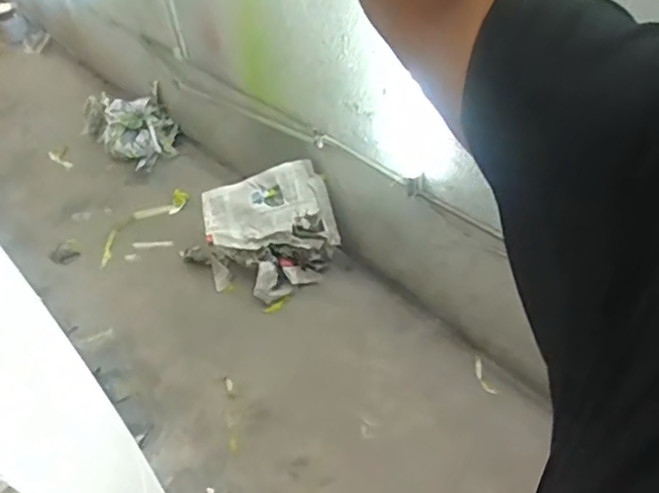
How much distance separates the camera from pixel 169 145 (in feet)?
8.326

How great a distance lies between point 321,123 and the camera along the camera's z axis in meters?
1.845

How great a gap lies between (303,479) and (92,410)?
3.202 feet

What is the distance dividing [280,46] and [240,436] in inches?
45.61

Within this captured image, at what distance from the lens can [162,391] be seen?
187.1 cm

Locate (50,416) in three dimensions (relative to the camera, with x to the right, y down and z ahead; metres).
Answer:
(-0.321, 0.195, 0.690)

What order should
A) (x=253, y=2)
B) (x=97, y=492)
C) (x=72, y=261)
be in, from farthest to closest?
(x=72, y=261) → (x=253, y=2) → (x=97, y=492)

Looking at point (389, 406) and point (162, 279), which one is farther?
point (162, 279)

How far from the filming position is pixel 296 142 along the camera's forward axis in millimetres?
1982

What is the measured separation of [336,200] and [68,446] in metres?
1.354

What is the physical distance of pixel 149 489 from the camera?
70.3cm

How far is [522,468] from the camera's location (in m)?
1.467

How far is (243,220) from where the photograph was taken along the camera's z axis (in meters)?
1.958

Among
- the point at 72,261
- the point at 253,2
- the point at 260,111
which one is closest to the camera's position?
the point at 253,2

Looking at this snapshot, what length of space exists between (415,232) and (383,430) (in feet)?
1.778

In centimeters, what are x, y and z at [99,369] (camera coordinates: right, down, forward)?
(-72.1, 38.5, 188.7)

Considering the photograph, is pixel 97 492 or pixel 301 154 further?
pixel 301 154

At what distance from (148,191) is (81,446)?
1889 mm

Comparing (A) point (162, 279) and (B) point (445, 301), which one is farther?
(A) point (162, 279)

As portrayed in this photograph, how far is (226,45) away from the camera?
6.902ft

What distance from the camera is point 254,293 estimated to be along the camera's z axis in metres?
1.984

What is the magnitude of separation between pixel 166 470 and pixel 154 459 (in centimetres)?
6.1

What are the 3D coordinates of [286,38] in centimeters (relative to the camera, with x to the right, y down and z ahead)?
(-13.0, -62.8, 181.9)
